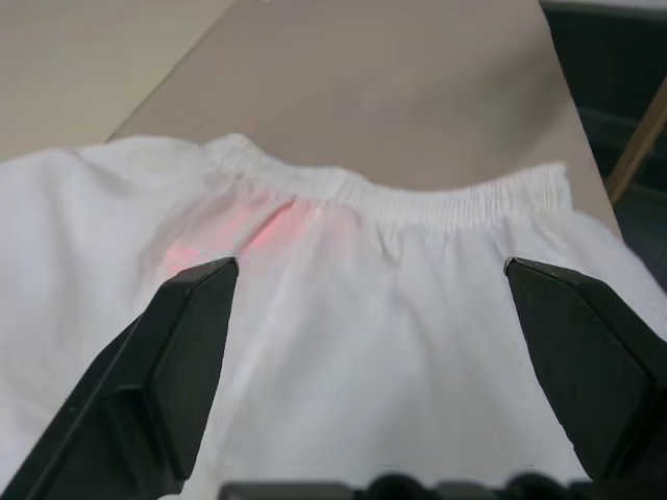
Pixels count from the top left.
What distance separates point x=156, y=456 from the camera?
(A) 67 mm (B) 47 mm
A
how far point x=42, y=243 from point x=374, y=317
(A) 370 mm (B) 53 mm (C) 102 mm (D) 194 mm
D
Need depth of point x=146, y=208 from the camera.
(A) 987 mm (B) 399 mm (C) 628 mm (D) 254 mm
D
